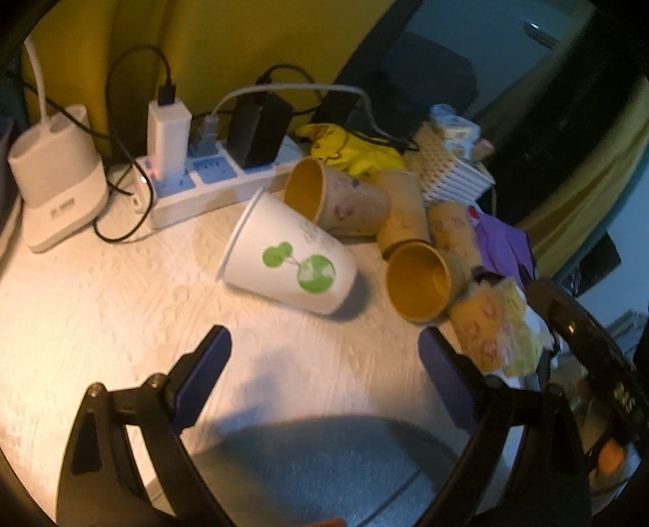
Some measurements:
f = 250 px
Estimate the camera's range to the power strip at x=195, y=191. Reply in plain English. In camera coordinates, the power strip at x=195, y=191 has a depth of 0.178 m.
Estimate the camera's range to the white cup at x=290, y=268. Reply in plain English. In camera coordinates, the white cup at x=290, y=268 has a depth of 0.147 m.
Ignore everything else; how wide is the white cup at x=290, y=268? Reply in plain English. Measured across, the white cup at x=290, y=268 comes to 0.056 m.
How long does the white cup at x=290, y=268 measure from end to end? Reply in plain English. The span of the white cup at x=290, y=268 along its longest direction is 0.083 m.
